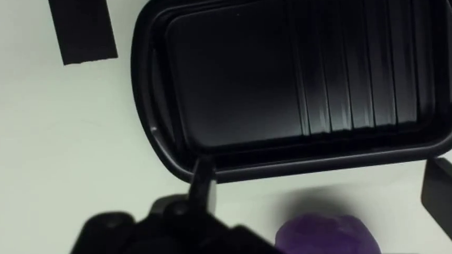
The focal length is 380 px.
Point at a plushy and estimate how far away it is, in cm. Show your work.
Pixel: (326, 238)
Endpoints: (275, 237), (371, 234)
Apparent size = √((371 − 275)² + (237 − 234)²) = 96 px
Real size ≈ 7.8 cm
Distance = focal length × real size / apparent size = 380 × 7.8 / 96 = 30.9 cm
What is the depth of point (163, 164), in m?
0.322
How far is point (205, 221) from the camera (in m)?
0.109
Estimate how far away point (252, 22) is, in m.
0.306
